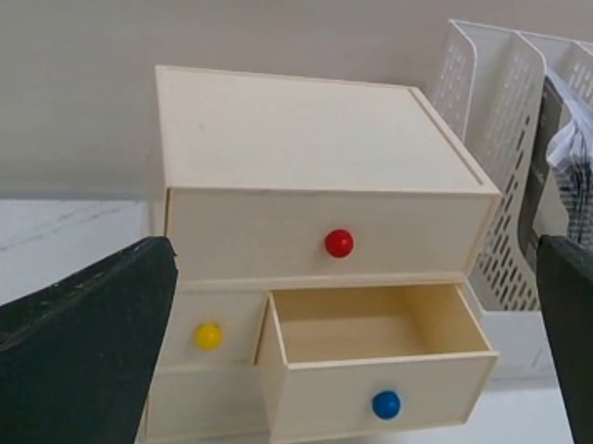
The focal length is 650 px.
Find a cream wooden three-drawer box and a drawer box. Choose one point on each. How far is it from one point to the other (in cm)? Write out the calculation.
Cream wooden three-drawer box: at (322, 207), depth ≈ 41.8 cm
Drawer box: at (328, 394), depth ≈ 41.7 cm
Difference across the image ≈ 12.1 cm
Depth difference = 41.8 - 41.7 = 0.1 cm
Total distance = √(difference across the image² + depth difference²) = √(12.1² + 0.1²) = 12.1 cm
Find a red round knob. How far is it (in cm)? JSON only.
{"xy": [340, 240], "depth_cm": 43.1}
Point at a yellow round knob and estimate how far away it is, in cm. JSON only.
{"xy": [207, 335], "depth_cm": 44.0}
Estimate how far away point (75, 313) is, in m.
0.101
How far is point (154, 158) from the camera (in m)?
0.447
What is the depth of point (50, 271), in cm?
61.6
